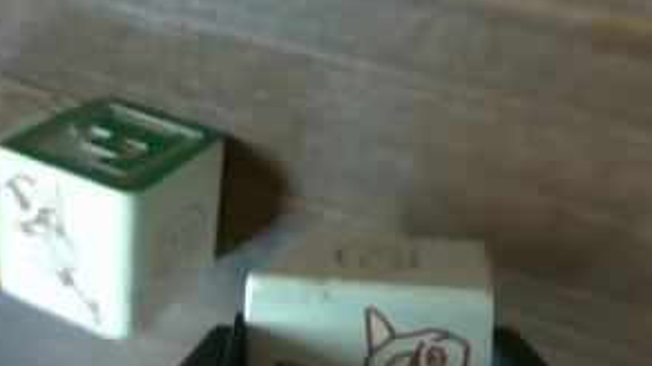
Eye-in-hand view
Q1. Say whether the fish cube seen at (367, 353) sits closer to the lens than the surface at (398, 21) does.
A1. Yes.

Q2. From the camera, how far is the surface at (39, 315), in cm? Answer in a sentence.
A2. The surface at (39, 315) has a depth from the camera of 18.7 cm.

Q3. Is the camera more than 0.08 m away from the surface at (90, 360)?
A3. Yes.

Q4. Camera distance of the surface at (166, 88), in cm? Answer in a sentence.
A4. The camera is separated from the surface at (166, 88) by 14.4 cm.

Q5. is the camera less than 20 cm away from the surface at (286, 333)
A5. Yes.

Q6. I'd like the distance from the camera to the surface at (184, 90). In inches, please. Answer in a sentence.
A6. The surface at (184, 90) sits 5.6 in from the camera.

